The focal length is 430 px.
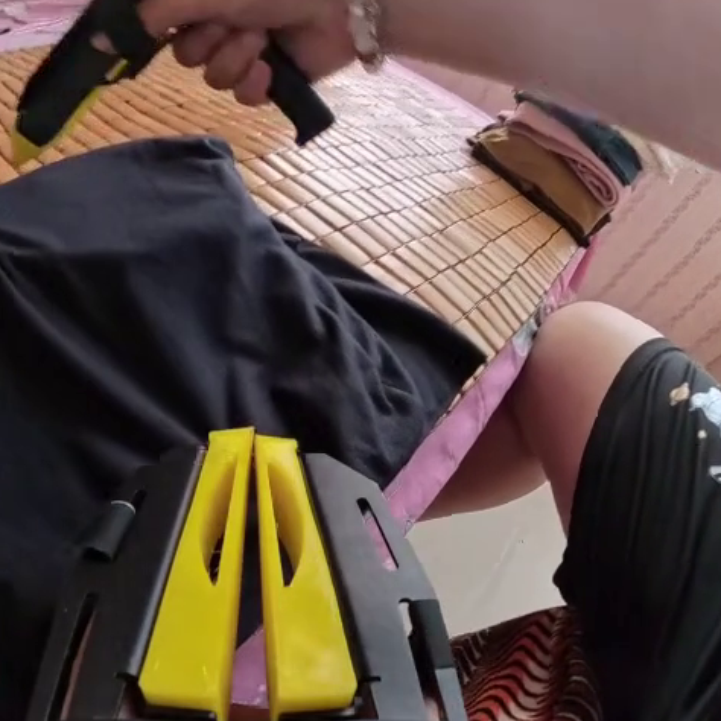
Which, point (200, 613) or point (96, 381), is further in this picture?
point (96, 381)

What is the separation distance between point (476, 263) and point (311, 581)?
36.4cm

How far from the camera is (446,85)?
1.408 m

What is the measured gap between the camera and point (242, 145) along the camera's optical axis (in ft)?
1.226

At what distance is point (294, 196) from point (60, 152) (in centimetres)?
20.4

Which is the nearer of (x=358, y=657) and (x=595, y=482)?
(x=358, y=657)

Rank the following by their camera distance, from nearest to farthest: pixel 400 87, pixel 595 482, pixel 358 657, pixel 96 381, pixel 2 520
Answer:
pixel 358 657
pixel 2 520
pixel 96 381
pixel 595 482
pixel 400 87

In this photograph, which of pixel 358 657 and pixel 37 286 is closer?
pixel 358 657

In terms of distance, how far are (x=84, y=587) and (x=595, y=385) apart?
35.8 cm

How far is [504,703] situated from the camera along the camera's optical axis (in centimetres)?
24.7

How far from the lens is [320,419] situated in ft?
0.624

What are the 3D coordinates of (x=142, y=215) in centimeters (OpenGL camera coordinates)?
(-11.7, 8.6, -21.4)

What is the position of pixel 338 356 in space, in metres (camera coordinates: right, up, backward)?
(-0.011, 0.002, -0.212)

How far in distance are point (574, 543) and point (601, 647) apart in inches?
3.08

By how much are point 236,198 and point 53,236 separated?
106 millimetres

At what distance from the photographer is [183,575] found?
68 millimetres

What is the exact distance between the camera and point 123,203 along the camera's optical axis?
21.7 cm

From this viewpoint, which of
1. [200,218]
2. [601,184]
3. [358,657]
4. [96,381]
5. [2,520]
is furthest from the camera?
[601,184]

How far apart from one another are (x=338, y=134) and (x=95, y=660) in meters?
0.535

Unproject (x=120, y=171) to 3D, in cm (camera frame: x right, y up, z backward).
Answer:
(-14.6, 12.9, -23.6)

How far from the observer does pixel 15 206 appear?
0.190m

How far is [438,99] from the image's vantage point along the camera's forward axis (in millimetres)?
891

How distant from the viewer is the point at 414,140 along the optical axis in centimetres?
57.6
